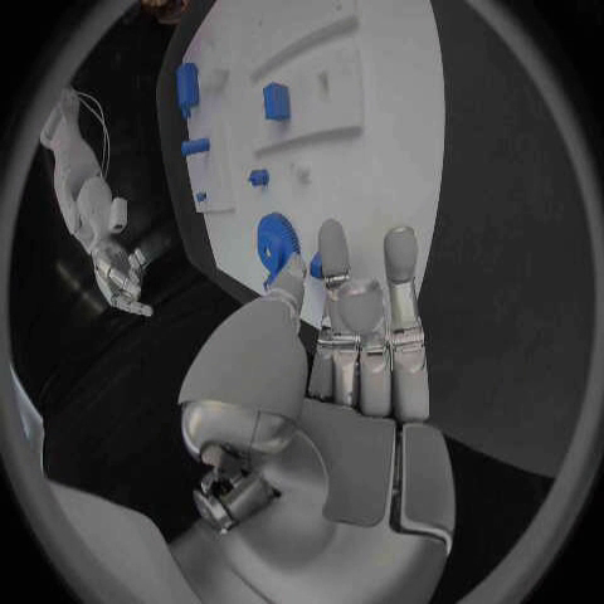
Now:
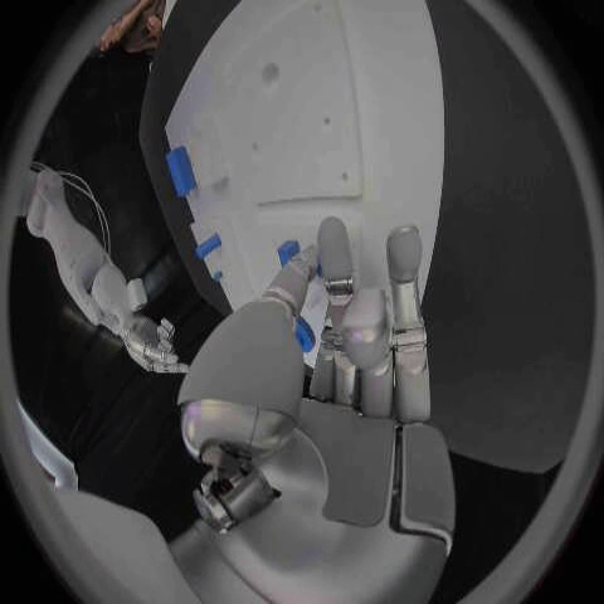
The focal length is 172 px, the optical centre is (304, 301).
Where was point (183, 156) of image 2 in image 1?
[192, 71]
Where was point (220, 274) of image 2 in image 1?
[204, 197]
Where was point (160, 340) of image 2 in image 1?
[129, 270]
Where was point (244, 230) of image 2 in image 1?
[235, 122]
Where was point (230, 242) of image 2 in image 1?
[219, 145]
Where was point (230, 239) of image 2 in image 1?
[220, 141]
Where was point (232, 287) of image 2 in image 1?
[214, 217]
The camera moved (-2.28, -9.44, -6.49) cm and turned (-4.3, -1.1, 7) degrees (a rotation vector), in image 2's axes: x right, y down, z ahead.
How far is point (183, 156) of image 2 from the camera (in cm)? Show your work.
In image 1: (192, 71)
Lens distortion: too large to triangulate
Estimated depth ≈ 17.4 cm
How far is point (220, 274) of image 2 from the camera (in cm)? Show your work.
In image 1: (204, 197)
Lens distortion: too large to triangulate
Estimated depth ≈ 28.9 cm
